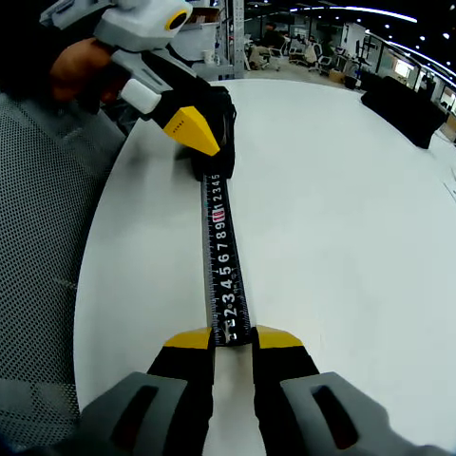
[request] What's the distance to the tape measure from the camera position?
[reply] 11.5 centimetres
[request] Any idea how wide the tape measure is?
[reply] 2.3 centimetres
